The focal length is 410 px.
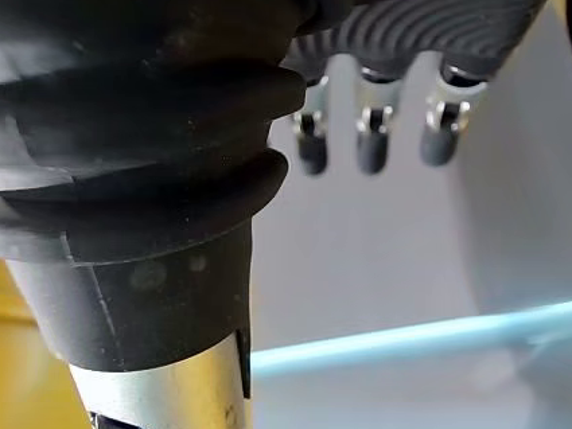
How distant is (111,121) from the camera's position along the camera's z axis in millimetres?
52

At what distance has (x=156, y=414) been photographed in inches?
3.50

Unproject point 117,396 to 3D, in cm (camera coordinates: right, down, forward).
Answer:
(-3.5, 3.8, 8.7)

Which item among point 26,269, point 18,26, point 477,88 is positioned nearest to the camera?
point 18,26

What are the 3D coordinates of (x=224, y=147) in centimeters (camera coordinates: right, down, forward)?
(-1.0, -1.1, 6.5)

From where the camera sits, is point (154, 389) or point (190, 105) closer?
point (190, 105)

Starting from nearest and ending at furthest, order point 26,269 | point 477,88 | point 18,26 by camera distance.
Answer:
point 18,26, point 26,269, point 477,88

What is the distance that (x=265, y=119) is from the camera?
7.0 centimetres

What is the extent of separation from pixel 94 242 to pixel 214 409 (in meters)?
0.054

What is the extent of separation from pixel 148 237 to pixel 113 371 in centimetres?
3.8

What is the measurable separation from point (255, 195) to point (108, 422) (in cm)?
6.1

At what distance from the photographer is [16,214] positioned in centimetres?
6.2

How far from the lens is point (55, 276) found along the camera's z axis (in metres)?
0.069

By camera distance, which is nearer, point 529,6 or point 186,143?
point 186,143

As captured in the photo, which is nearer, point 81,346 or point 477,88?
point 81,346

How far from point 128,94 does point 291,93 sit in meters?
0.030

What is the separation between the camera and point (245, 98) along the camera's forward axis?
61 millimetres

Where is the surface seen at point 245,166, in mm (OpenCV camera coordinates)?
(-7, -8, 70)

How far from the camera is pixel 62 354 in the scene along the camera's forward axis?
0.083m

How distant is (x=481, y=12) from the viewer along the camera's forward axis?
0.087m

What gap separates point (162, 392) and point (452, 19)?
0.336 feet

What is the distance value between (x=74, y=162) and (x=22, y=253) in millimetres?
20

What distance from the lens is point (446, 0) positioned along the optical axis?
0.269 feet
